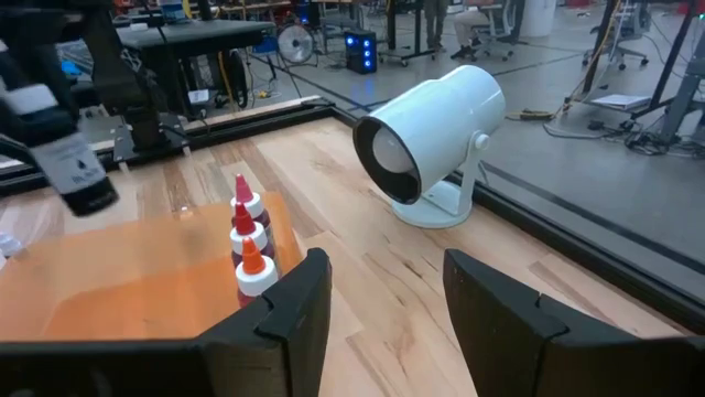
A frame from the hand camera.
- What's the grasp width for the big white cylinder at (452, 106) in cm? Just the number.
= 9.5
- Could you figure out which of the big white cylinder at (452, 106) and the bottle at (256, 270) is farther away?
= big white cylinder
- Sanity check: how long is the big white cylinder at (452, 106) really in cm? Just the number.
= 17.4
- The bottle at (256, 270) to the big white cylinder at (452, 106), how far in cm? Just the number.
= 25.6
